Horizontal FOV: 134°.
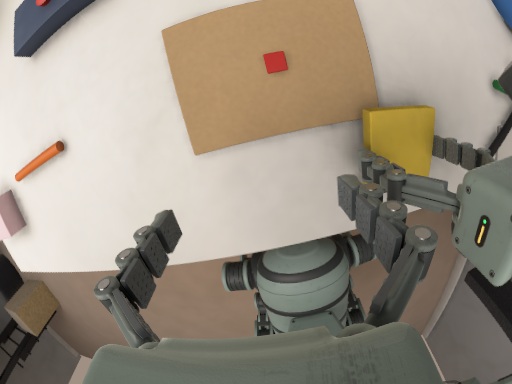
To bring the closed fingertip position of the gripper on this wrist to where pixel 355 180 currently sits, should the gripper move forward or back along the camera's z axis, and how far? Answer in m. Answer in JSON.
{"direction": "back", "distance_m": 0.022}

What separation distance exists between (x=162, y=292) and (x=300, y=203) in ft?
4.824

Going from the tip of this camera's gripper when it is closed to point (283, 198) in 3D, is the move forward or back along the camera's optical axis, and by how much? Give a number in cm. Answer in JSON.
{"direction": "forward", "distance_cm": 8.9}

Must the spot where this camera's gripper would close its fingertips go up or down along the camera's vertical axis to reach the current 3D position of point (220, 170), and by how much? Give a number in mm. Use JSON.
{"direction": "up", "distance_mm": 33}

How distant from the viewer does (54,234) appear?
0.879 ft

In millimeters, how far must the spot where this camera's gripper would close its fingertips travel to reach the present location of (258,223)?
105

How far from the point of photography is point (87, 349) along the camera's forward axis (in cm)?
206.8

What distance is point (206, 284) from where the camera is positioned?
1.280 meters

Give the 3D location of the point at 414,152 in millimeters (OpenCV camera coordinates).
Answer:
(173, -43, 193)

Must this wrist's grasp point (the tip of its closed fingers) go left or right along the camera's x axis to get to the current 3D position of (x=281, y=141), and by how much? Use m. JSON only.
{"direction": "right", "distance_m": 0.026}

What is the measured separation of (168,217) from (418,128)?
0.818 feet

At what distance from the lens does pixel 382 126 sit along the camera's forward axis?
18.1cm

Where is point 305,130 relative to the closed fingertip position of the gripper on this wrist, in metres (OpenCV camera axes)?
(0.050, -0.072, 0.061)

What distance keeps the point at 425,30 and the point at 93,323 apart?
299.6 centimetres

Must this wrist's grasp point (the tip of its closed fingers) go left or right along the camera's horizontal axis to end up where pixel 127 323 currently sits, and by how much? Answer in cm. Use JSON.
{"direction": "left", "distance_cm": 4.7}

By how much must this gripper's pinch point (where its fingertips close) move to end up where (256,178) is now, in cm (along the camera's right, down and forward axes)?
(0.1, -2.5, 8.1)

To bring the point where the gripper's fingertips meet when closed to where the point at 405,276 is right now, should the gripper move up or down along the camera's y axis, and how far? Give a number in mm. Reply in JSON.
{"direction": "down", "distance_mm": 18}

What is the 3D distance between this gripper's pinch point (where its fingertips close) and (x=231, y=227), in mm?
112

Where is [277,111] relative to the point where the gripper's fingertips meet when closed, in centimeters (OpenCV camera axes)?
(2.1, -8.7, 4.8)

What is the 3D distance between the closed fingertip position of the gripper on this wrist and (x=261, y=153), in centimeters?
8.6
